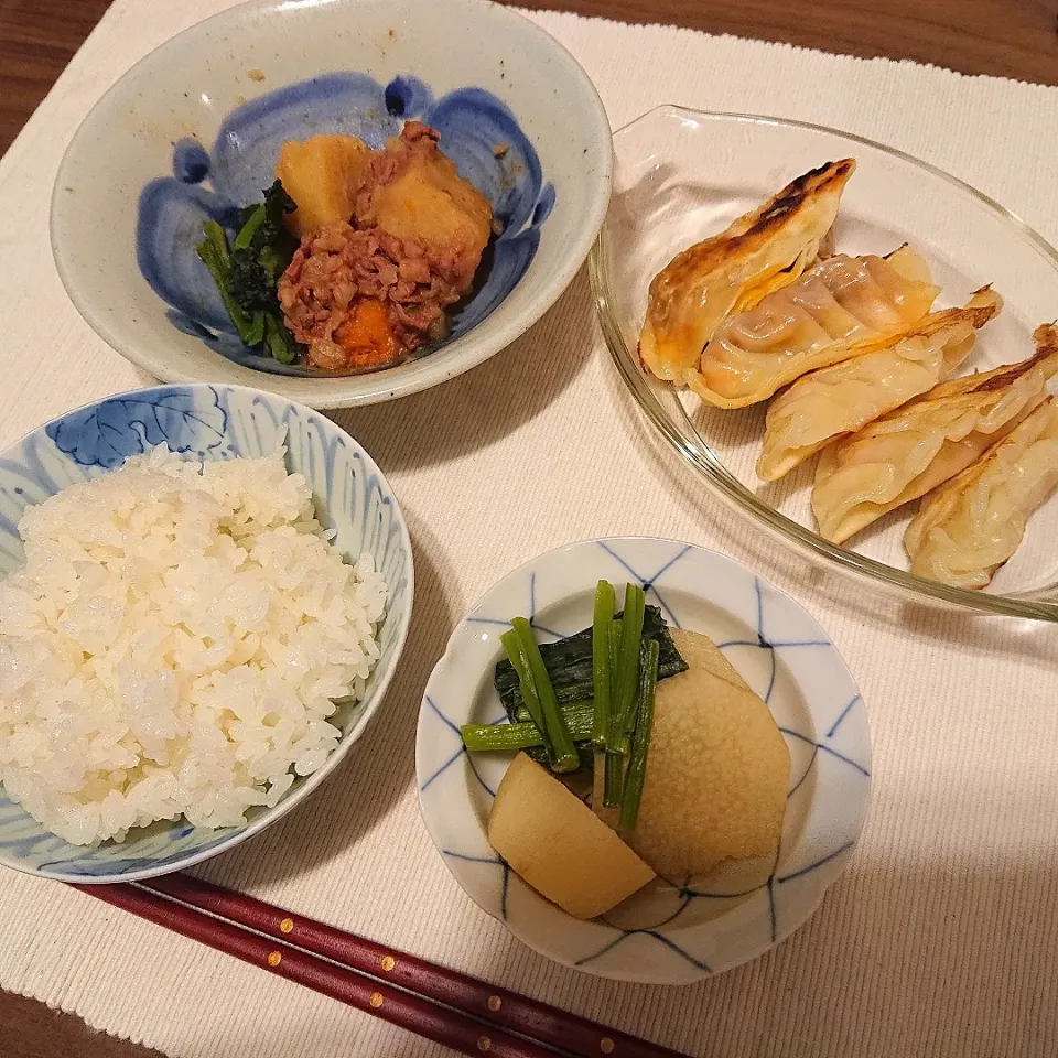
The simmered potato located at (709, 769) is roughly 2.1 inches across.
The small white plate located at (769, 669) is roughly 4.8 inches across.
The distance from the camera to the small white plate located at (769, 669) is 13.2 inches.
